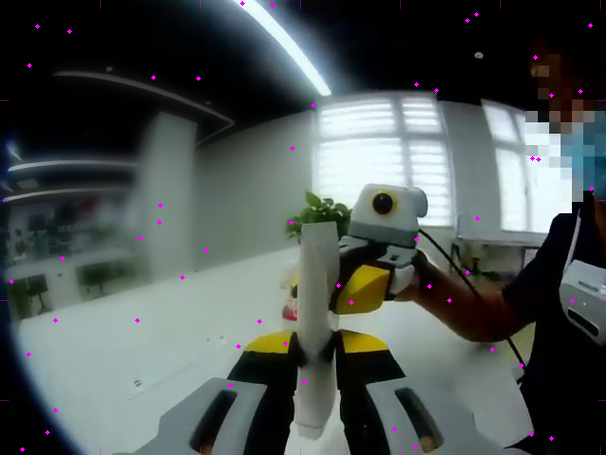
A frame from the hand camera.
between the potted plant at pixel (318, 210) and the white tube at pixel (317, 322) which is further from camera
the potted plant
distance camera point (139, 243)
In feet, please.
6.4 ft
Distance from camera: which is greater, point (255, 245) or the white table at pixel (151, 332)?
point (255, 245)
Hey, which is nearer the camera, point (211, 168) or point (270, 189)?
point (270, 189)
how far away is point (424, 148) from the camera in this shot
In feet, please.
6.6 ft
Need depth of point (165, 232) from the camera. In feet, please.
6.8 ft
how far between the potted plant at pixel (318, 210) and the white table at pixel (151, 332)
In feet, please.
2.7 ft
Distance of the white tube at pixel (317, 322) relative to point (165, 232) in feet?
9.0 ft
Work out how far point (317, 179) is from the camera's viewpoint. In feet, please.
8.3 ft
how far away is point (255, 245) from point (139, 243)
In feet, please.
5.7 ft
